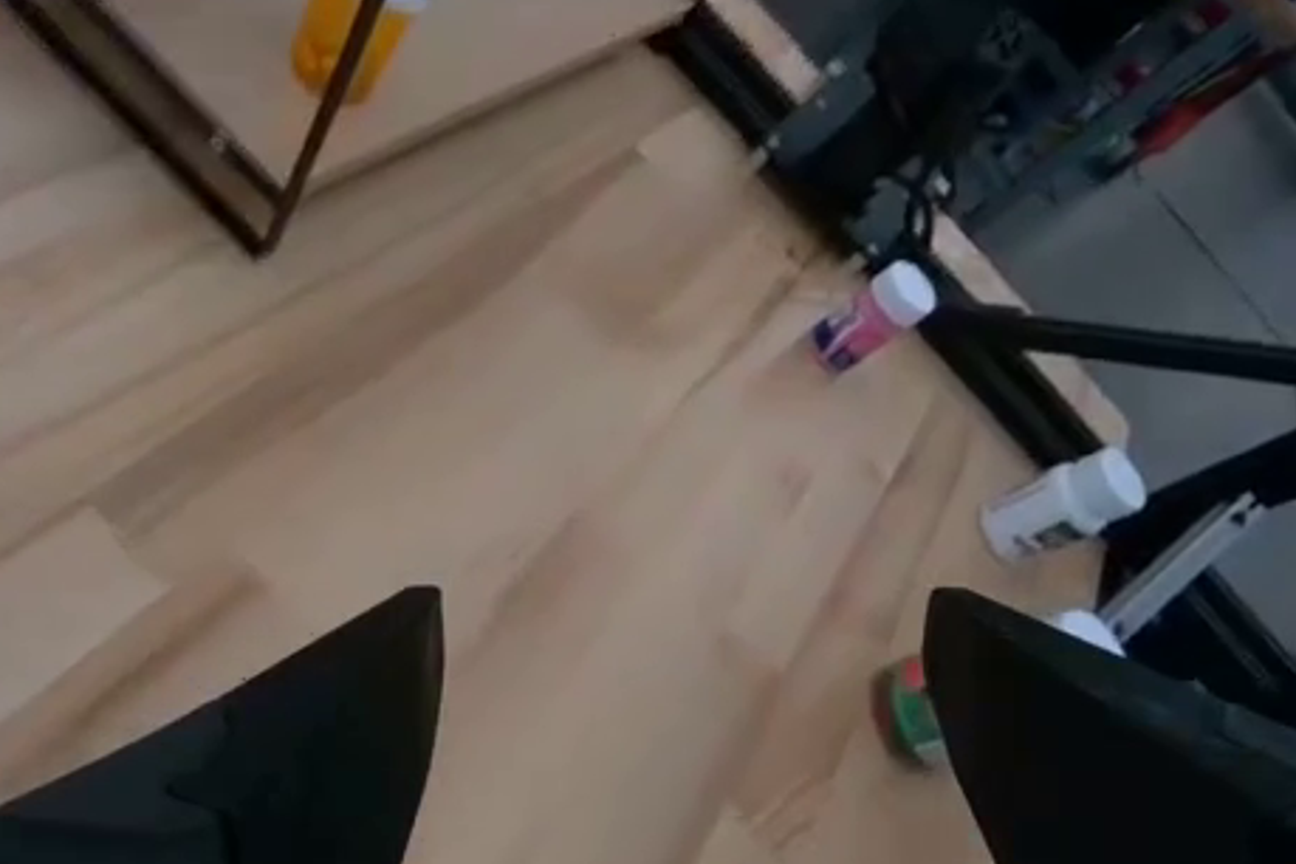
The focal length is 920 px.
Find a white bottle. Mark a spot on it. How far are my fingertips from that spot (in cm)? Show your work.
Where the fingertips would meet: at (698, 635), depth ≈ 11.0 cm
White bottle: at (1088, 492), depth ≈ 58.3 cm
Ahead = object depth − fingertip depth = 58.3 − 11.0 = 47.3 cm
Right of the fingertips ≈ 29.4 cm
Down from the fingertips ≈ -0.8 cm
Total distance = √(ahead² + right² + down²) = √(47.3² + 29.4² + (-0.8)²) = 55.7 cm
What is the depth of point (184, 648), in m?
0.322
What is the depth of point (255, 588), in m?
0.345
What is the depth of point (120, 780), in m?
0.061
